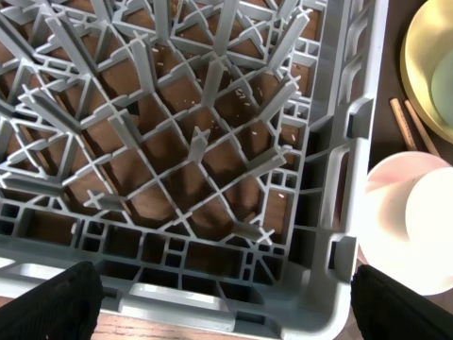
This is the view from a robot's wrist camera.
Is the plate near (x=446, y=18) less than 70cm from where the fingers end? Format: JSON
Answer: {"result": true}
